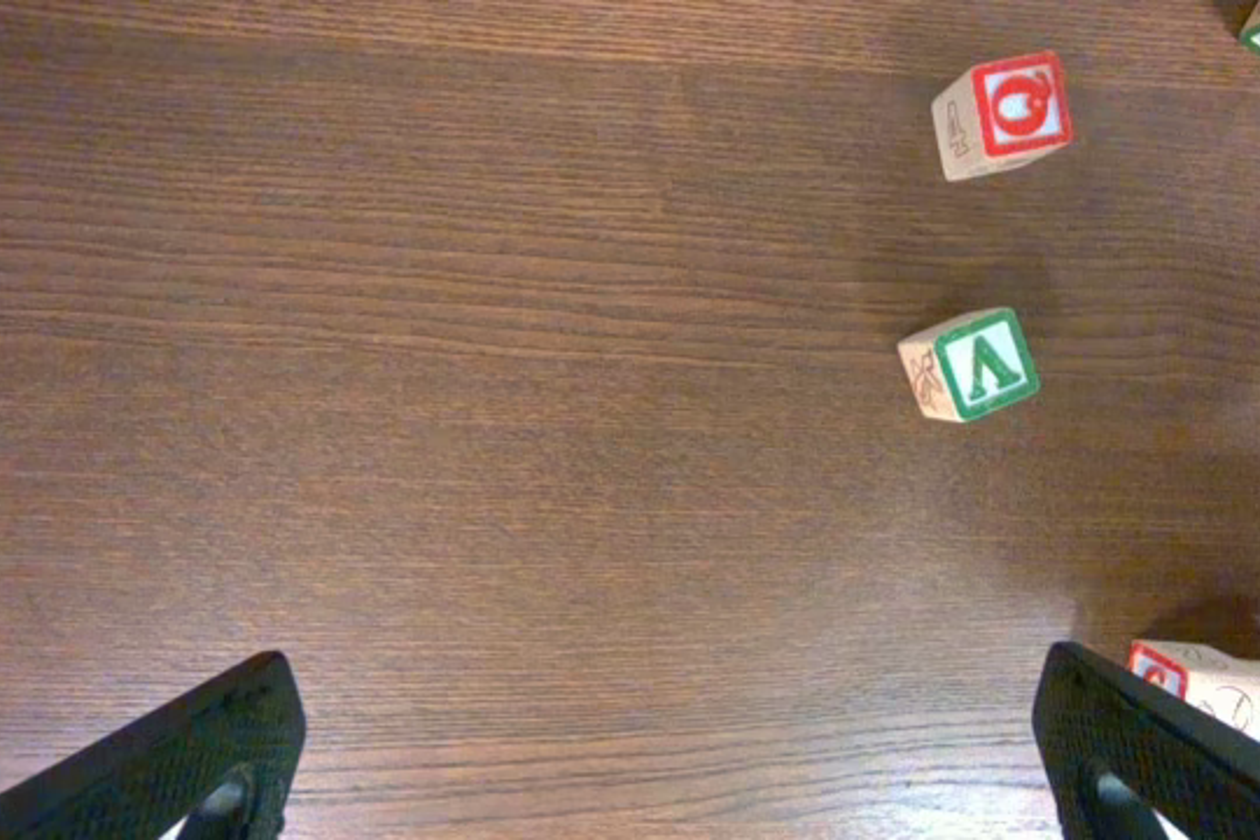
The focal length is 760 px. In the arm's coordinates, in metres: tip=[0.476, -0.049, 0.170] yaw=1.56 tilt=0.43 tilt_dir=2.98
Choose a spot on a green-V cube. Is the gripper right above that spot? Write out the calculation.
Green-V cube: at (969, 367)
Where the gripper would land: (638, 501)
Offset right in the picture ~ 0.106 m
Offset up in the picture ~ 0.048 m
Picture right, in the arm's axes = (cos(yaw), sin(yaw)) = (cos(1.56), sin(1.56)) = (0.011, 1.000)
Picture up, in the arm's axes = (-sin(yaw), cos(yaw)) = (-1.000, 0.011)
Move = offset right * picture right + offset up * picture up = 0.106 * (0.011, 1.000) + 0.048 * (-1.000, 0.011) = (-0.047, 0.107) m
Goal = tip + move = (0.476, -0.049) + (-0.047, 0.107) = (0.429, 0.058) m
Distance to move = sqrt((-0.047)**2 + 0.107**2) = 0.117 m
Lined up (within 0.02 m)? 0.117 >= 0.02, so no
